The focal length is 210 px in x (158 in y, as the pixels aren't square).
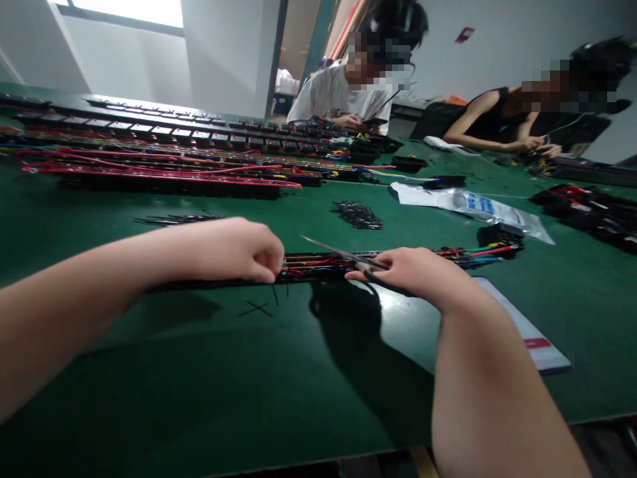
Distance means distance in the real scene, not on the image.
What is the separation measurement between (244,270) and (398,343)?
9.68 inches

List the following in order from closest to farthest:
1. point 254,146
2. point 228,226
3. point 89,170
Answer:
point 228,226, point 89,170, point 254,146

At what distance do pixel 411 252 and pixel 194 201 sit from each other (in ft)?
1.315

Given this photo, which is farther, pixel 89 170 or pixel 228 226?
pixel 89 170

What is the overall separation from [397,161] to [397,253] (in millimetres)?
640

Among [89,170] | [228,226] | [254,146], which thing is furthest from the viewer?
[254,146]

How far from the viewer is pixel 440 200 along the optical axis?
650 mm

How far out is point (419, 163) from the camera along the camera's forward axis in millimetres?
779

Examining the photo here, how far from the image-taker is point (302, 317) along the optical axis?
27.2 cm

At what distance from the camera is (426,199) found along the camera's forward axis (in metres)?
0.642

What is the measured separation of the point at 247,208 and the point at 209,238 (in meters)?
0.306

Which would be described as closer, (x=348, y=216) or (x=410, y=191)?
(x=348, y=216)

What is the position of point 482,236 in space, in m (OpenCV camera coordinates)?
(0.354, -0.007, 0.550)

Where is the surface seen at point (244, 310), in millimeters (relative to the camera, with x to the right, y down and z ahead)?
(-93, 119, 256)

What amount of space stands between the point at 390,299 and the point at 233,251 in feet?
0.892

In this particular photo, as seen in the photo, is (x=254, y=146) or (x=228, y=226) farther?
(x=254, y=146)

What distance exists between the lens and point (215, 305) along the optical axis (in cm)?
24.9

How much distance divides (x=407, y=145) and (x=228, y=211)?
1.119 m

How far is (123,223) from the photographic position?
0.296 m

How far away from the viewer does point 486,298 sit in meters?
0.221

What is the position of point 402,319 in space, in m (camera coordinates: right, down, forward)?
(0.109, 0.146, 0.316)

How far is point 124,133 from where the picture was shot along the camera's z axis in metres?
0.505

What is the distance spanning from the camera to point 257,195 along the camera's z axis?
45.4 centimetres
